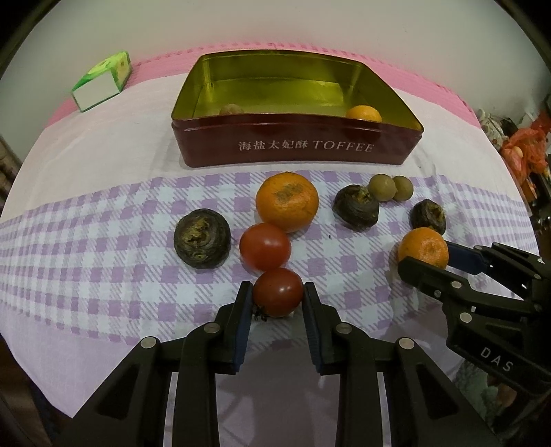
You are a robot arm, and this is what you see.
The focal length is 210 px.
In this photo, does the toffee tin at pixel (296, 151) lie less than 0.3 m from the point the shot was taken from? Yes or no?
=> Yes.
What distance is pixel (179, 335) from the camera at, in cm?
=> 11.5 cm.
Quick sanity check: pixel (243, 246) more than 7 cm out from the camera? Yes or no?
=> Yes.
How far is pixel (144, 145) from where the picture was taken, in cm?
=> 17.9 cm.
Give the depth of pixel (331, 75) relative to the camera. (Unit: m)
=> 0.244 m.
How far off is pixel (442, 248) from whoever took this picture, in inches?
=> 4.6 in.
